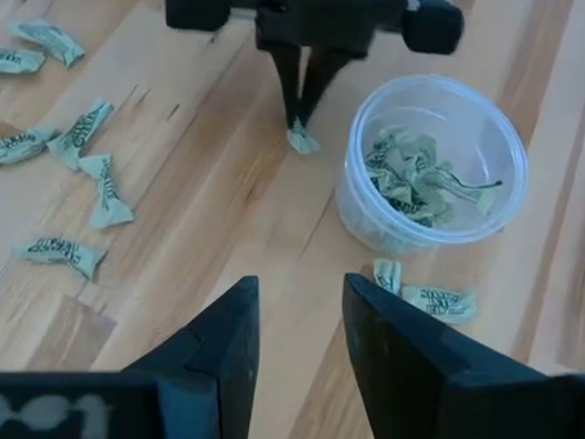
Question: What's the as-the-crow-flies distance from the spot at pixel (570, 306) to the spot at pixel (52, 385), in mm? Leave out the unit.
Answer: 374

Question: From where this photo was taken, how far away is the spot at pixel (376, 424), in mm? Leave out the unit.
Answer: 85

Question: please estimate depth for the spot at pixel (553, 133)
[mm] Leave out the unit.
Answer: 377

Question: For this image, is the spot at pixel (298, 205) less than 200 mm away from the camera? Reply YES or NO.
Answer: NO

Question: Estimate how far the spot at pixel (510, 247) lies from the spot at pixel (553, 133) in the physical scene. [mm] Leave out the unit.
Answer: 121

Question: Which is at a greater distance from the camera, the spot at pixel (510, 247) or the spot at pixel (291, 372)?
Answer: spot at pixel (510, 247)

